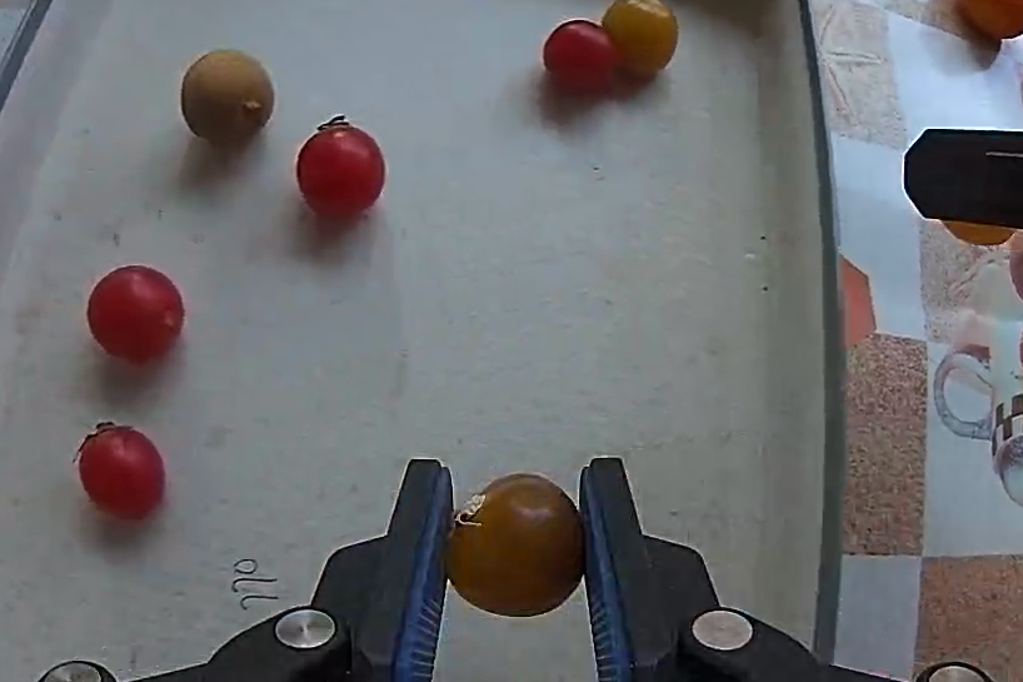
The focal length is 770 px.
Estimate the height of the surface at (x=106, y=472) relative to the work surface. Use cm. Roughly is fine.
2 centimetres
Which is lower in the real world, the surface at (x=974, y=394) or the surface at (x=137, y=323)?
The surface at (x=974, y=394)
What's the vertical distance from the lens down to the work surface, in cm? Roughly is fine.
18 centimetres
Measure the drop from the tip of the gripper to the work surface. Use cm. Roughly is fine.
5 centimetres
